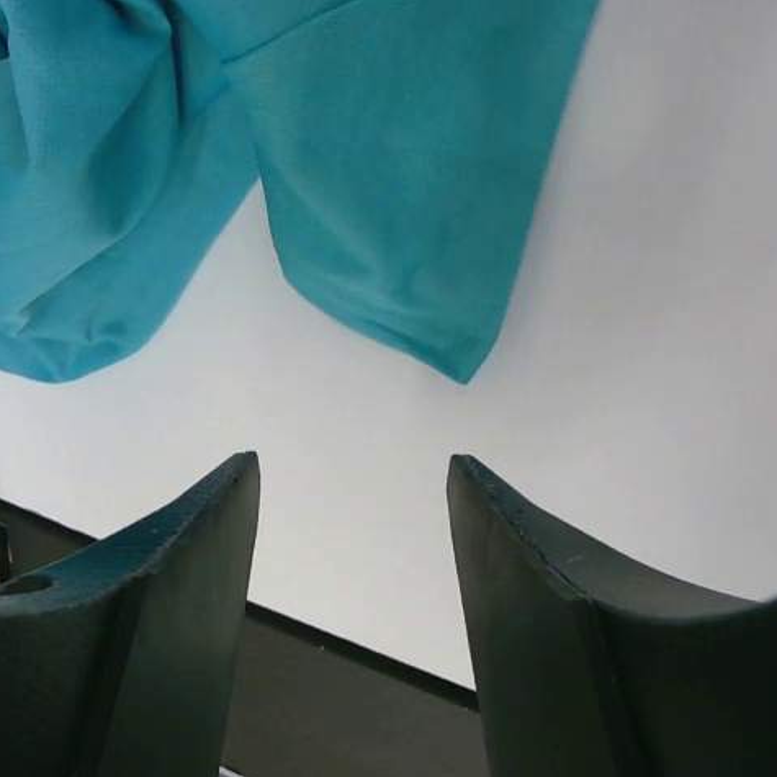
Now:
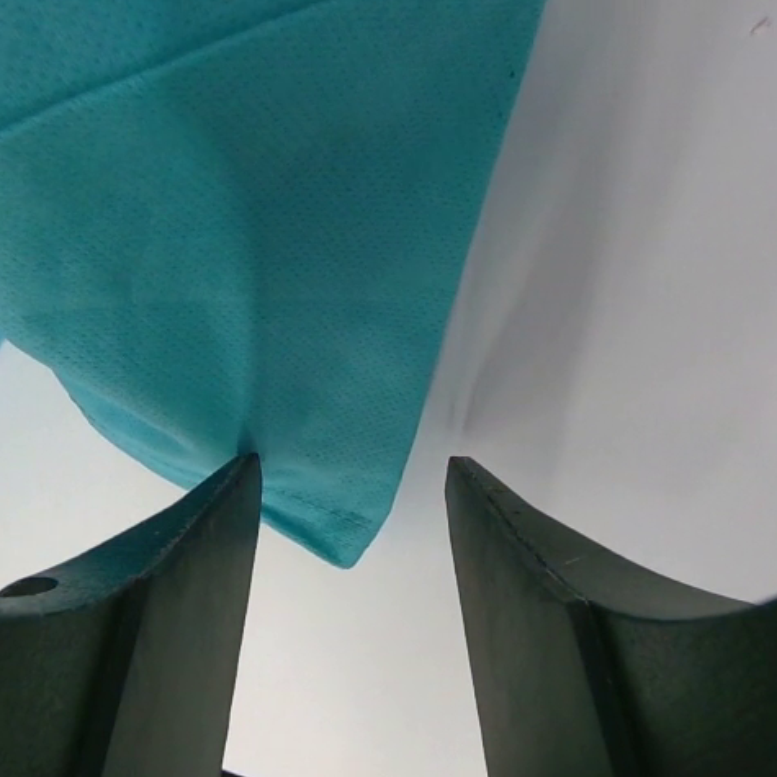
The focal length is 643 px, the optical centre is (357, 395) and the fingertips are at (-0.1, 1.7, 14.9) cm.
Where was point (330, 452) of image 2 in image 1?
[459, 281]
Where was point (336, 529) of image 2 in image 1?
[457, 351]
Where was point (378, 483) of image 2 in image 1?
[491, 306]
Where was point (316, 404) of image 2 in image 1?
[454, 238]
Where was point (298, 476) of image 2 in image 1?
[433, 306]
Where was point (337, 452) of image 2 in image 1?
[464, 280]
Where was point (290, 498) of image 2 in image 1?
[425, 327]
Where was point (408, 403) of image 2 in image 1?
[514, 238]
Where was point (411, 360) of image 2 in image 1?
[518, 204]
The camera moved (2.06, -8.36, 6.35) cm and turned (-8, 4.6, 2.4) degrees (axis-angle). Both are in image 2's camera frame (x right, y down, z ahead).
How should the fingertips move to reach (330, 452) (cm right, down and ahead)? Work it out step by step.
Match in image 1: (459, 281)
Lens distortion: small
With the camera's turn undone = (459, 281) rotated by (8, -4.6, -2.4) degrees = (402, 184)
Disparity in y = 184 - 452 = -268 px
Pixels from centre = 184 - 395 = -211 px
Depth = (focal length * move down - pixels from centre * move ahead) / disparity = (643 * (-8.36) - (-211) * 6.35) / (-268) = (-5375.48 - (-1339.85)) / (-268) = -4035.63 / (-268) = 15.1 cm
Right of the camera = (x - centre x) * depth / focal length = (330 - 357) * 15.1 / 643 = -0.6 cm
Down from the camera = (y - centre y) * depth / focal length = (452 - 395) * 15.1 / 643 = 1.3 cm
From the fingertips = (right, down, depth) - fingertips = (-0.6, 1.3, 15.1) - (-0.1, 1.7, 14.9) = (-0.5, -0.4, 0.2) cm
If I closed now, would that point be between the fingertips? yes
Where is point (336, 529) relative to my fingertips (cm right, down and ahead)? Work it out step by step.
Match in image 1: (457, 351)
Lens distortion: small
With the camera's turn undone = (457, 351) rotated by (8, -4.6, -2.4) degrees = (402, 257)
Disparity in y = 257 - 529 = -272 px
Pixels from centre = 257 - 395 = -138 px
Depth = (focal length * move down - pixels from centre * move ahead) / disparity = (643 * (-8.36) - (-138) * 6.35) / (-272) = (-5375.48 - (-876.3)) / (-272) = -4499.18 / (-272) = 16.5 cm
Right of the camera = (x - centre x) * depth / focal length = (336 - 357) * 16.5 / 643 = -0.5 cm
Down from the camera = (y - centre y) * depth / focal length = (529 - 395) * 16.5 / 643 = 3.4 cm
From the fingertips = (right, down, depth) - fingertips = (-0.5, 3.4, 16.5) - (-0.1, 1.7, 14.9) = (-0.4, 1.7, 1.6) cm
If I closed now, would that point be between the fingertips? no
